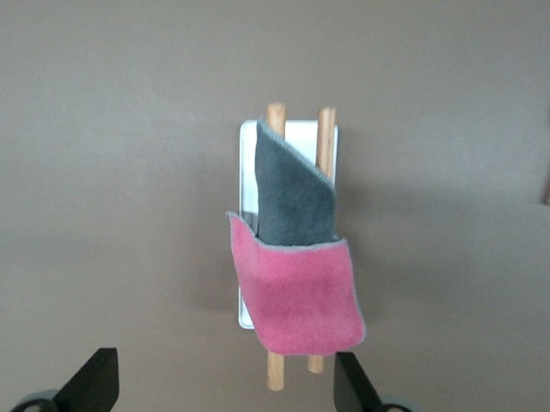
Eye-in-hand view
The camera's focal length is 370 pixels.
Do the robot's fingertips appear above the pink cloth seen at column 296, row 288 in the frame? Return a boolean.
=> False
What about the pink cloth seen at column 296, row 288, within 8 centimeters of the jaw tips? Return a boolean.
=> False
